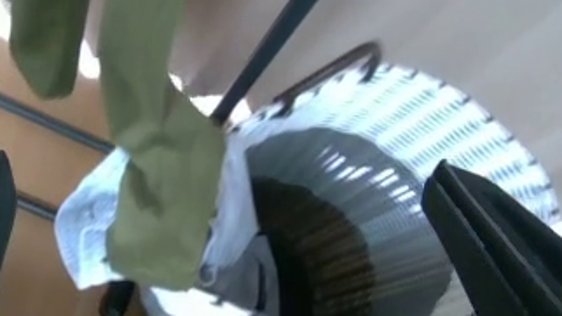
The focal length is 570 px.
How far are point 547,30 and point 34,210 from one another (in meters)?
0.810

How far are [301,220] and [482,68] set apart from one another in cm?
37.5

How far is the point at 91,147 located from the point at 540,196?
669 mm

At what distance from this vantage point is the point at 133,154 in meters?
0.443

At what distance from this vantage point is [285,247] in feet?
3.433

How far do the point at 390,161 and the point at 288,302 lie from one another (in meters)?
0.318

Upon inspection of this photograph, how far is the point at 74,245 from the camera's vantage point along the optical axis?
1.756 feet

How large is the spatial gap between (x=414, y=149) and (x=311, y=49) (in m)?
0.276

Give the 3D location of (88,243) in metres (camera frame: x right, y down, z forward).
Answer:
(-0.171, 0.076, 0.487)

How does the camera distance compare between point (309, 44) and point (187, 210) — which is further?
point (309, 44)

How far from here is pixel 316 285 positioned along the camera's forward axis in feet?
3.426

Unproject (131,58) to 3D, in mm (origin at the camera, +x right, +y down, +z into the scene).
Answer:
(-98, -65, 371)

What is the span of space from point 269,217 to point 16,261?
0.429 m

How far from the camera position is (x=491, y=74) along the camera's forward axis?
3.243ft

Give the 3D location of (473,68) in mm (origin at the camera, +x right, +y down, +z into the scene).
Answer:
(299, -138, 984)

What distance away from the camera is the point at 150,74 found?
38.0 centimetres

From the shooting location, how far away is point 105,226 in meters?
0.476

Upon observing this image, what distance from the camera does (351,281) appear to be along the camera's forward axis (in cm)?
99.6

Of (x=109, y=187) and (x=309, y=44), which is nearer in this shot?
(x=109, y=187)

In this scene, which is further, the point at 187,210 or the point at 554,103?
the point at 554,103

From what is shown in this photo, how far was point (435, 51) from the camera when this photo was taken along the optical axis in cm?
96.9
